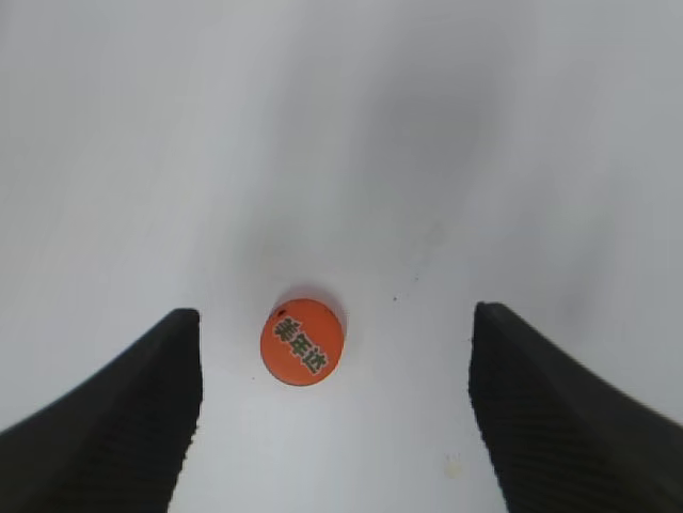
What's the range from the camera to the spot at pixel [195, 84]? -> That's 184 millimeters.
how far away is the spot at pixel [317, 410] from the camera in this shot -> The spot at pixel [317, 410] sits about 189 millimeters away.
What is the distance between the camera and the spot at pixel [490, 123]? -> Maybe 184 millimeters.
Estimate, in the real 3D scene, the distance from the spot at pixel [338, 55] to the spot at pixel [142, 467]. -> Roughly 143 millimeters in a straight line.
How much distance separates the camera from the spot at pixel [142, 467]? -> It's 88 millimeters away.
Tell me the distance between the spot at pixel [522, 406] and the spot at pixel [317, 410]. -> It comes to 109 millimeters.
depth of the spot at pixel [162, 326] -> The spot at pixel [162, 326] sits about 106 millimeters away.
